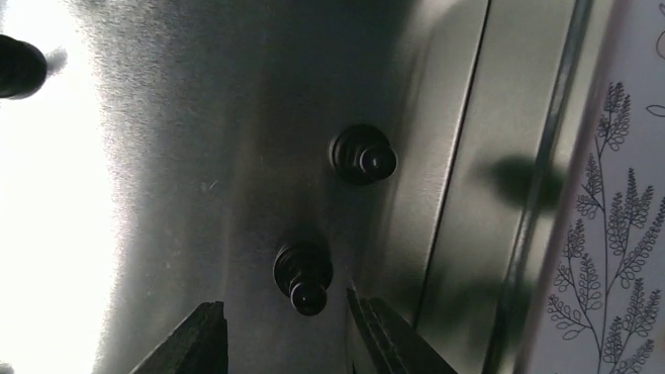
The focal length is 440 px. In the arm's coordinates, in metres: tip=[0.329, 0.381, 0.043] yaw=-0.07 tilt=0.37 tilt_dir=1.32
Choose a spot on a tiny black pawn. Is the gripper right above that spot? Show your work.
Tiny black pawn: at (0, 61)
Going straight down, the gripper lands at: (293, 310)
Offset right in the image ≈ -0.069 m
Offset up in the image ≈ 0.060 m
Image right, in the arm's axes = (cos(yaw), sin(yaw)) = (cos(-0.07), sin(-0.07)) = (0.998, -0.070)
Image up, in the arm's axes = (-sin(yaw), cos(yaw)) = (0.070, 0.998)
Move = offset right × image right + offset up × image up = -0.069 × (0.998, -0.070) + 0.060 × (0.070, 0.998) = (-0.065, 0.065) m
New position = tip + move = (0.329, 0.381) + (-0.065, 0.065) = (0.264, 0.446) m
Distance to move = √((-0.065)² + 0.065²) = 0.092 m
Lined up (within 0.02 m)? 0.092 ≥ 0.02, so no
